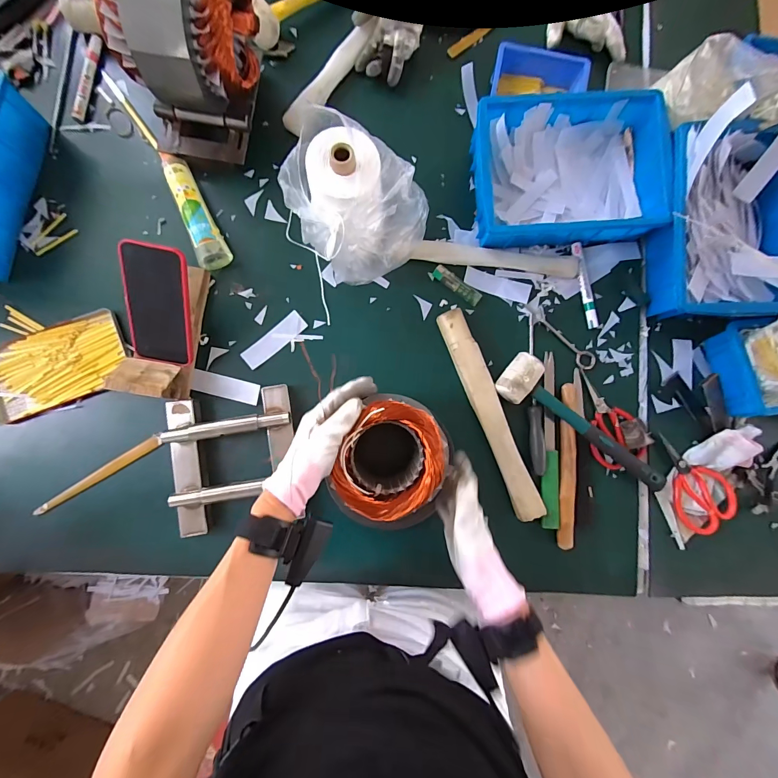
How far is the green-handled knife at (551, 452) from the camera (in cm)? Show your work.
Edges: (550, 352), (550, 529)
Real span across the line of sight: about 27.9 cm
Apparent span = 529 - 352 = 177 px
Focal length: about 360 px
Distance from the camera = focal length * real span / apparent span = 360 * 27.9 / 177 = 56.7 cm
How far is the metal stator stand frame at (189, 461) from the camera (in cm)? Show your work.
Edges: (193, 400), (193, 538)
Real span across the line of sight: about 20.1 cm
Apparent span = 538 - 400 = 138 px
Distance from the camera = focal length * real span / apparent span = 360 * 20.1 / 138 = 52.4 cm
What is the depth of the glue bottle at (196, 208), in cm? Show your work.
Edges: (162, 153), (220, 269)
Real span across the line of sight: about 20.0 cm
Apparent span = sqrt((220 - 162)^2 + (269 - 153)^2) = 130 px
Distance from the camera = focal length * real span / apparent span = 360 * 20.0 / 130 = 55.4 cm
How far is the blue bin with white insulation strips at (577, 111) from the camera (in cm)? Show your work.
Edges: (471, 168), (673, 168)
Real span across the line of sight: about 31.1 cm
Apparent span = 673 - 471 = 202 px
Distance from the camera = focal length * real span / apparent span = 360 * 31.1 / 202 = 55.4 cm
